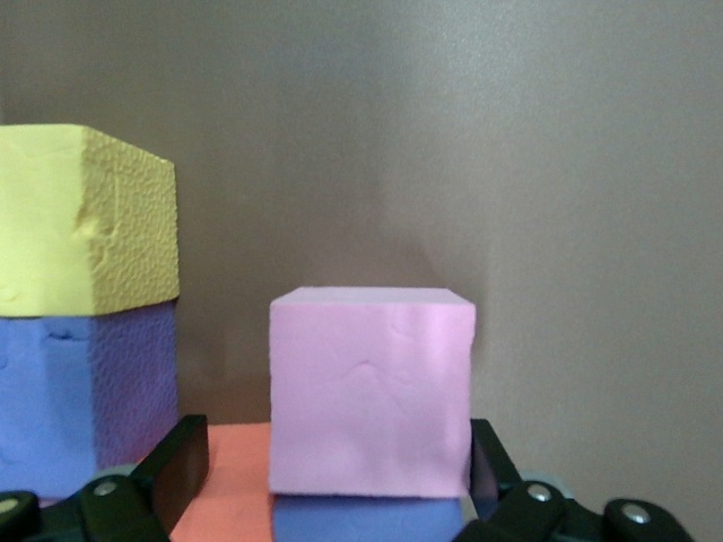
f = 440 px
[request] The pink block at (x=369, y=361) stays put; if you carried the yellow block at (x=88, y=245) there, would you move it right or left across the image?
[reply] right
[request] On screen, must the yellow block at (x=88, y=245) move down or up to reach the pink block at (x=369, y=361)?
[reply] down
